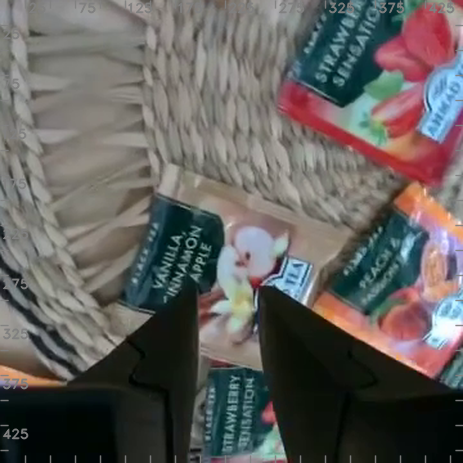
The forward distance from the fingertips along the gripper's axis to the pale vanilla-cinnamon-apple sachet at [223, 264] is four centimetres.
